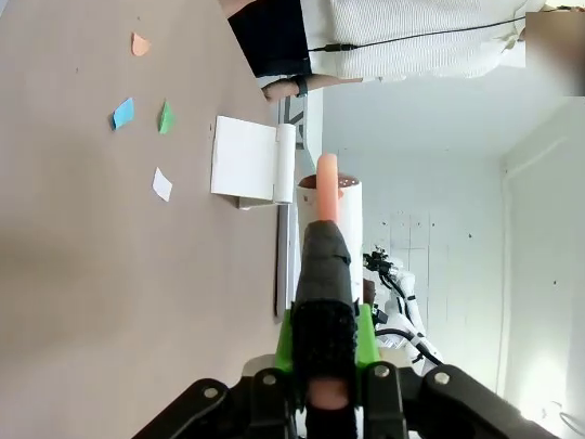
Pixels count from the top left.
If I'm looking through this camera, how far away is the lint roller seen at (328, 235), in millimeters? Approximately 163 mm.
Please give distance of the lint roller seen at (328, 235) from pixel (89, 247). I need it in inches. Approximately 7.2 in.
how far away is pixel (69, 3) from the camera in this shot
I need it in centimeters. Approximately 20.1 cm.
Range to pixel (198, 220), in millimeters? Approximately 453 mm.
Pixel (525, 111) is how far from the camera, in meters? Approximately 2.959 m.
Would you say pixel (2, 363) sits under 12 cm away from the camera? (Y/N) N.
